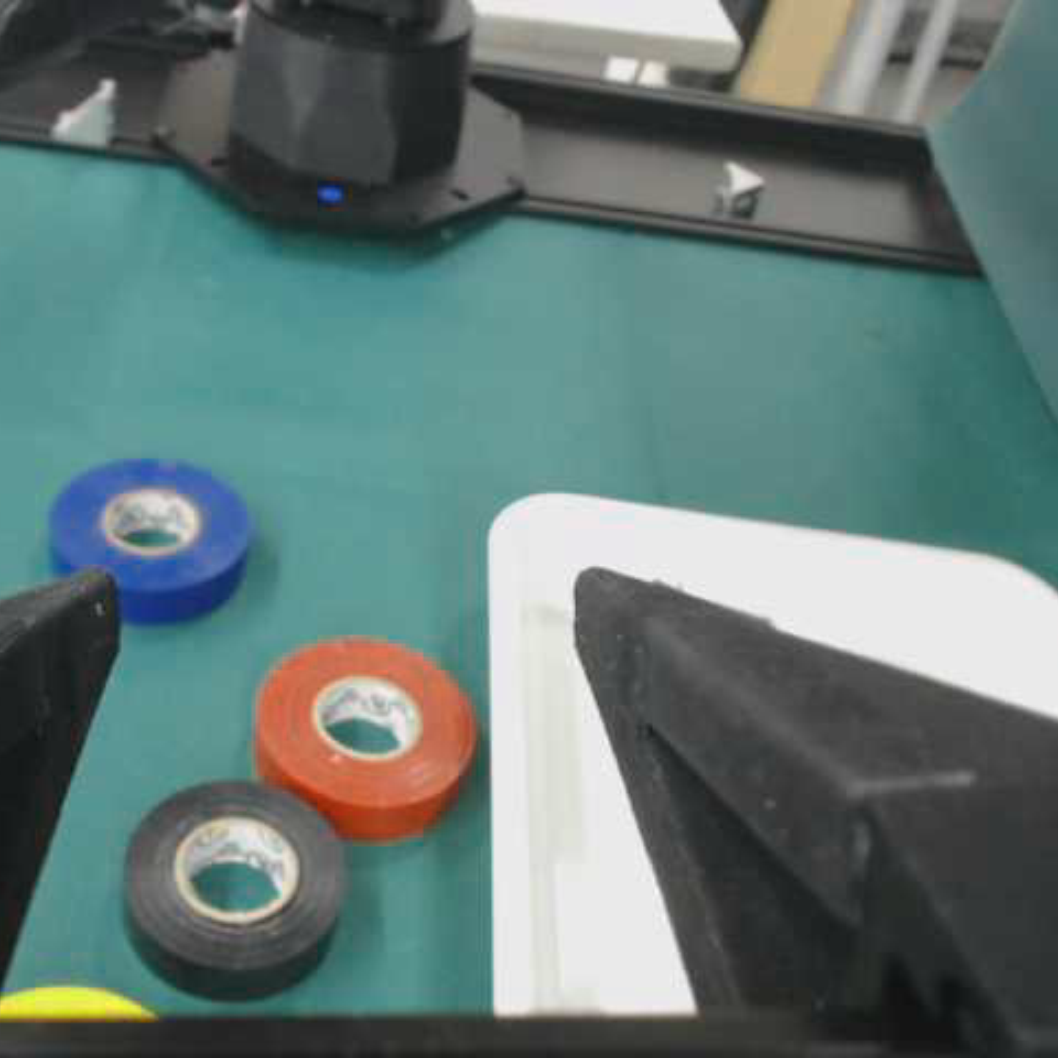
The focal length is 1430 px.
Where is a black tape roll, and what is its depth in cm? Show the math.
Pixel: (203, 948)
Edges: (126, 890), (342, 890)
Size in pixels = 342 - 126 = 216 px
True size ~ 6.2 cm
Distance from the camera = focal length * true size / size in pixels = 1430 * 6.2 / 216 = 41.0 cm
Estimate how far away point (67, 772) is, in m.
0.138
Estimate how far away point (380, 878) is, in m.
0.439
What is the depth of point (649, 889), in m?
0.449
